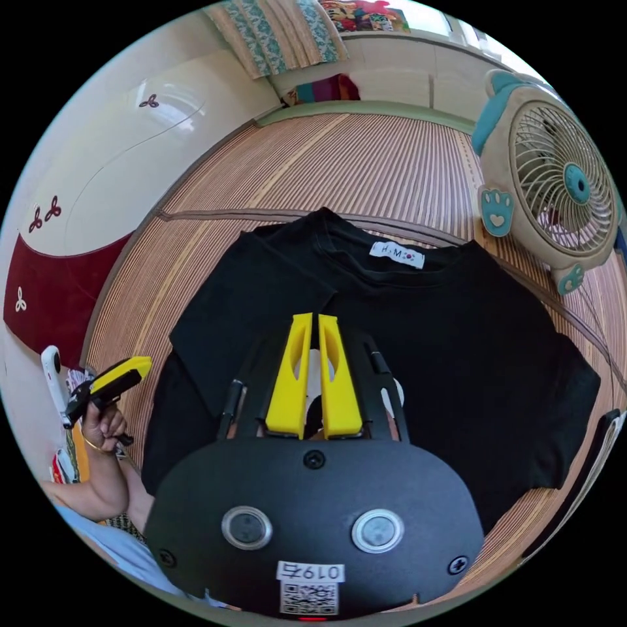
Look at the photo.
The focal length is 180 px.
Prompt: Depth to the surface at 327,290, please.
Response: 0.262 metres

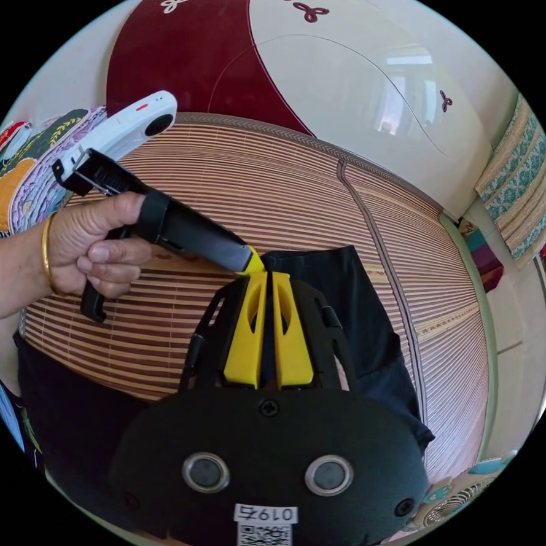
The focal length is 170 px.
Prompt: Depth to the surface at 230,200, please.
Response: 0.331 metres

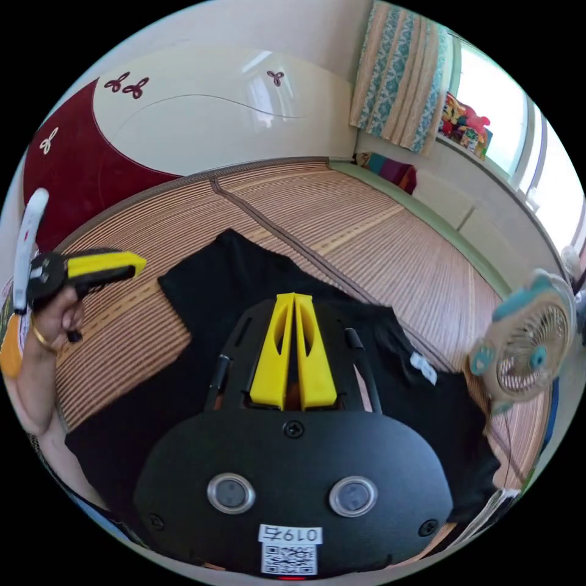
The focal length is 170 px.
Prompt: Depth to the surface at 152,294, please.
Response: 0.325 metres

